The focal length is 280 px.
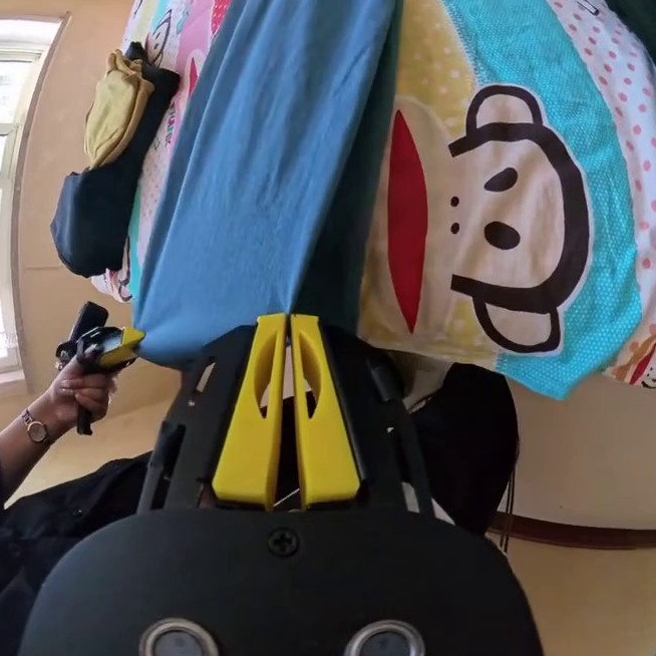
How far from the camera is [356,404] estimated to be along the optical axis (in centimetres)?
8.2

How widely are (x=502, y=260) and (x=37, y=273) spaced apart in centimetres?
150.7

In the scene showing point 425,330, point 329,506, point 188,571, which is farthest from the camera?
point 425,330

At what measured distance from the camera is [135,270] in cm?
48.9

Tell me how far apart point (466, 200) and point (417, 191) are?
0.129ft

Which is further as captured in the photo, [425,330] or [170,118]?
[170,118]

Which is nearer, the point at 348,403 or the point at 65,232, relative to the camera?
the point at 348,403

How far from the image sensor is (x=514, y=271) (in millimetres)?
175

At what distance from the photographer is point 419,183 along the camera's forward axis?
7.92 inches

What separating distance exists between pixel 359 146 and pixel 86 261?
0.62 m

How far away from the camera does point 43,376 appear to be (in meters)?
0.87

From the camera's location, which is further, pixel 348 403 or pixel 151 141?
pixel 151 141

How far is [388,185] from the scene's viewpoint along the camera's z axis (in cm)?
21.3

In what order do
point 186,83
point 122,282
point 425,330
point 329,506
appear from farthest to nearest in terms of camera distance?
point 122,282, point 186,83, point 425,330, point 329,506

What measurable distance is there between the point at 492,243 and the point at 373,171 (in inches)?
4.29

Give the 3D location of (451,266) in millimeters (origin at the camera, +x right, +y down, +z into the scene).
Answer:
(94, -45, 201)

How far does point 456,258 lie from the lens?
19.8 cm

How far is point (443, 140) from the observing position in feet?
0.61

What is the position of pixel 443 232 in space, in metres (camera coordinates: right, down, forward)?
(0.089, -0.071, 0.199)

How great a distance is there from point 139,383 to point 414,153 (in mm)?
1791

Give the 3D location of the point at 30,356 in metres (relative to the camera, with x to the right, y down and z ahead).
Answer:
(-1.339, 0.139, 0.805)

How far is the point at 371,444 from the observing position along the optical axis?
2.83 inches

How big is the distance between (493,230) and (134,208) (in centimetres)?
62.9
